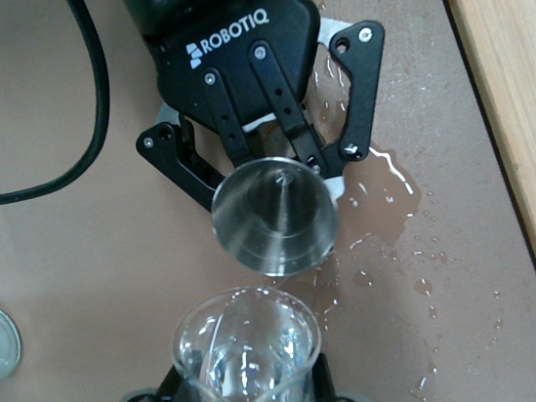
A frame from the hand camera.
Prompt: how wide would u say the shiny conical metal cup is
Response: 4.7 cm

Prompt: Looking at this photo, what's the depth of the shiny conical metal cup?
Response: 15.8 cm

